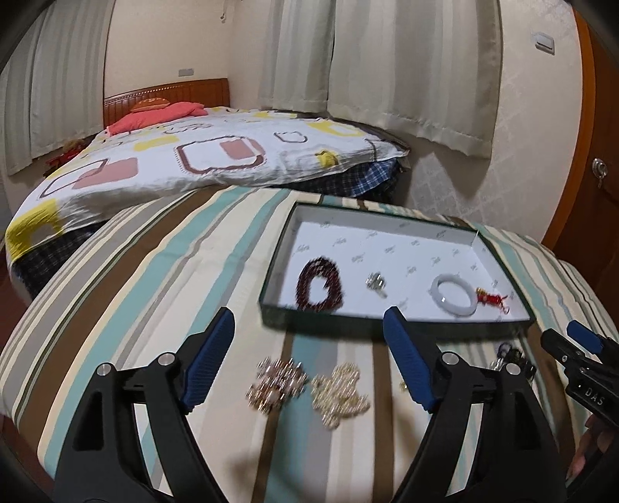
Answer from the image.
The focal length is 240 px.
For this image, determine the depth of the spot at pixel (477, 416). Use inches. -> 5 inches.
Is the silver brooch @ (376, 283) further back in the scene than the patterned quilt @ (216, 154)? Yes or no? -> No.
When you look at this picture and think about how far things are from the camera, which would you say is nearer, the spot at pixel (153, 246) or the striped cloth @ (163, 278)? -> The striped cloth @ (163, 278).
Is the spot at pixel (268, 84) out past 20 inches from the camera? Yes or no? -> Yes.
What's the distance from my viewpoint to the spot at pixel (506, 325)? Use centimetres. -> 19 centimetres.
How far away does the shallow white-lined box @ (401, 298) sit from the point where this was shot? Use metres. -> 0.26 metres.
